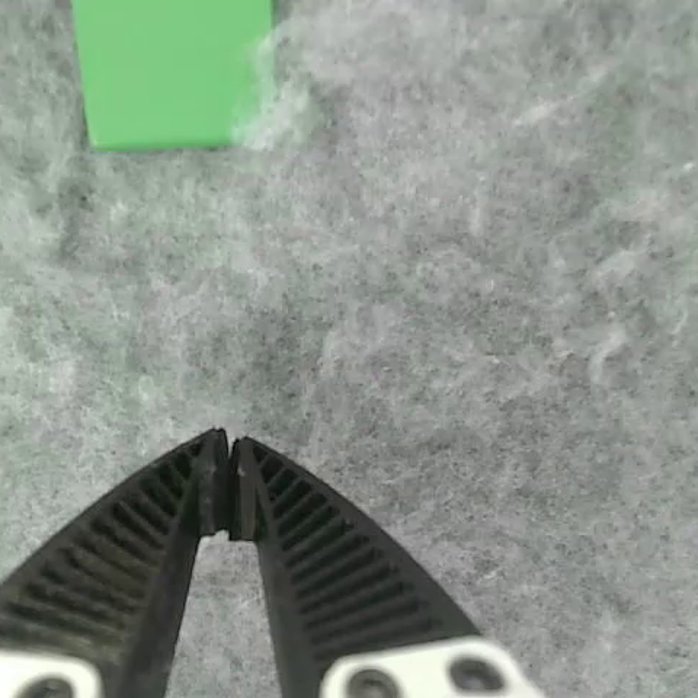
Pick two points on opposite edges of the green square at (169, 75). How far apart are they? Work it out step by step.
True size ≈ 3.3 cm
Edge pixels: (80, 75), (268, 75)
Size in pixels = 268 − 80 = 188 px
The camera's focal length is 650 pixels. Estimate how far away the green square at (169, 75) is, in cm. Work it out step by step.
Depth = focal length × true size / size in pixels = 650 × 3.3 / 188 = 11.4 cm
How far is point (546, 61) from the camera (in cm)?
13.4
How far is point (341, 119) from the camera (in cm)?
13.2
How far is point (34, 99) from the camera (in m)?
0.124
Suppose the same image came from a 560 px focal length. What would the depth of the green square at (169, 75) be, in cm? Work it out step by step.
Depth = focal length × true size / size in pixels = 560 × 3.3 / 188 = 9.8 cm
